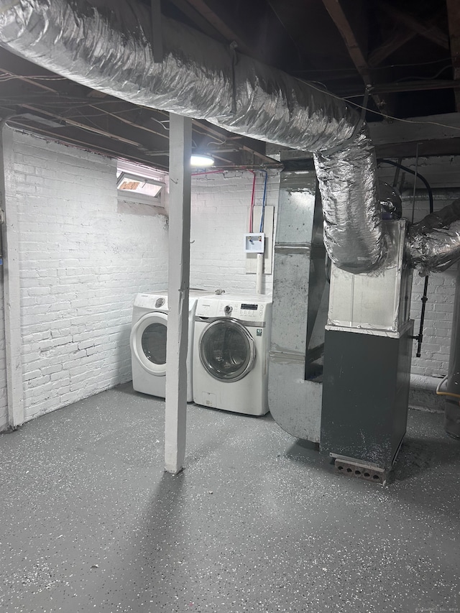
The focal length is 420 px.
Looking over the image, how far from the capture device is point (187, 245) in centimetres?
257

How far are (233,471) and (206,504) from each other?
1.25ft

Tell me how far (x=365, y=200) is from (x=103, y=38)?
59.4 inches

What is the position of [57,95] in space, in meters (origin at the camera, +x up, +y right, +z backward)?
(1.20, -0.99, -2.39)

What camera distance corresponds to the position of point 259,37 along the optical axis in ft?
6.52

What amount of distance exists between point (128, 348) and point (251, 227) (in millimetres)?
1817

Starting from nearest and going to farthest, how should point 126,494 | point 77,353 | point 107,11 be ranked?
point 107,11 < point 126,494 < point 77,353

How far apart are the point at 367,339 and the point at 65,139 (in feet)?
8.98

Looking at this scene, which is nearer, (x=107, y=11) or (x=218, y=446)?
(x=107, y=11)

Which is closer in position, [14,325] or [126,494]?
[126,494]

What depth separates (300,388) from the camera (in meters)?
2.99

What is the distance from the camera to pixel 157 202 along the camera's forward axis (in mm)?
4832

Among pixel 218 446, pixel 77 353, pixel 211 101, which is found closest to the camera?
pixel 211 101

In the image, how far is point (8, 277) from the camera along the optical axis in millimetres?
3090

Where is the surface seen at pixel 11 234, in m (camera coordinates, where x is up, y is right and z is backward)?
(0.53, -1.62, -3.10)

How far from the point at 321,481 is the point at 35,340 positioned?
2.41m

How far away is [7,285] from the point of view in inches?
122

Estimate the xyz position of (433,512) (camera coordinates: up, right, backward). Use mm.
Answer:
(-1159, 1141, -2346)

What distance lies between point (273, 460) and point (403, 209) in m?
2.41

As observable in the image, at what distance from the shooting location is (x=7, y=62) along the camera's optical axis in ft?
6.90

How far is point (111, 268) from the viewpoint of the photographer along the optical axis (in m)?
4.11

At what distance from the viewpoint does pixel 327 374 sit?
8.98 feet
